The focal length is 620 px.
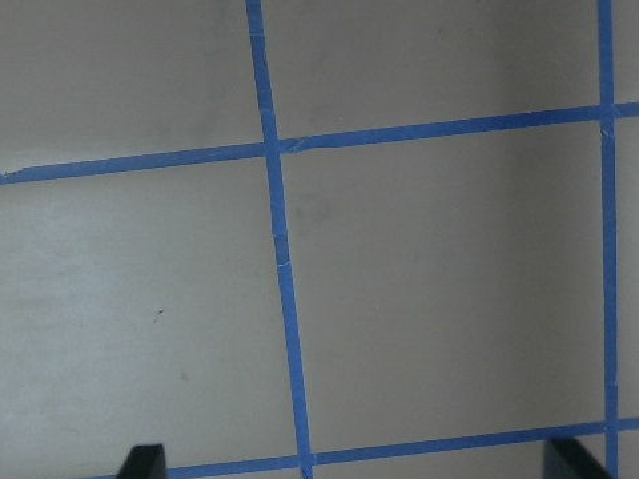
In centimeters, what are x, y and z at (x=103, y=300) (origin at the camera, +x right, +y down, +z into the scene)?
(-15.8, 4.4, 45.1)

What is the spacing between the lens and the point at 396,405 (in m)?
0.477

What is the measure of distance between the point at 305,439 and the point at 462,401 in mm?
124

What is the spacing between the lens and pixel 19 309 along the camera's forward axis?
449 mm

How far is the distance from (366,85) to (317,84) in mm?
34

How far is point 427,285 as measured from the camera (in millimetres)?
461

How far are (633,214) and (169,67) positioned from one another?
13.76 inches

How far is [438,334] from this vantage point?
468 millimetres

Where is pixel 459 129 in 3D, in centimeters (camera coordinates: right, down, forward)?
(10.0, -7.8, 44.1)

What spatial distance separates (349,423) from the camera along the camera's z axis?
478 millimetres

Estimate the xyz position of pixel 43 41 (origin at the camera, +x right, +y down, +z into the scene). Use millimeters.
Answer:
(-189, -135, 416)

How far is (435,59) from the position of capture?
43.2 centimetres

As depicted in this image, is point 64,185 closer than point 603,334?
Yes

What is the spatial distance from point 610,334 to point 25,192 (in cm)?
44.3

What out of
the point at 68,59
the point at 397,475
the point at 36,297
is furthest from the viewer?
the point at 397,475

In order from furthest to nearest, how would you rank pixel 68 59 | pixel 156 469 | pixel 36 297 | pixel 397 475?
pixel 397 475, pixel 36 297, pixel 68 59, pixel 156 469

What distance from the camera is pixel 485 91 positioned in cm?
43.7

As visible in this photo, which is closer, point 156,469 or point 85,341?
point 156,469

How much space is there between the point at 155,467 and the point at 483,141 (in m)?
0.365

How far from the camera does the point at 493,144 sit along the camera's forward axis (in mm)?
444

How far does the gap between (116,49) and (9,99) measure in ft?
0.269

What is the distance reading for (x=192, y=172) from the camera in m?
0.438

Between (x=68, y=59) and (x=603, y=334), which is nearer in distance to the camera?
(x=68, y=59)
